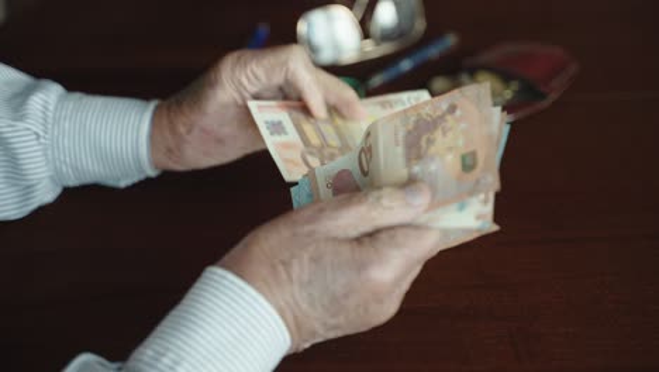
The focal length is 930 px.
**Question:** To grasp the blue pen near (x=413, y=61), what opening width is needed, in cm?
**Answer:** 1.1 cm

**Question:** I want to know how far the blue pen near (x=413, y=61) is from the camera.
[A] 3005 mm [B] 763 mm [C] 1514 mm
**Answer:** [B] 763 mm

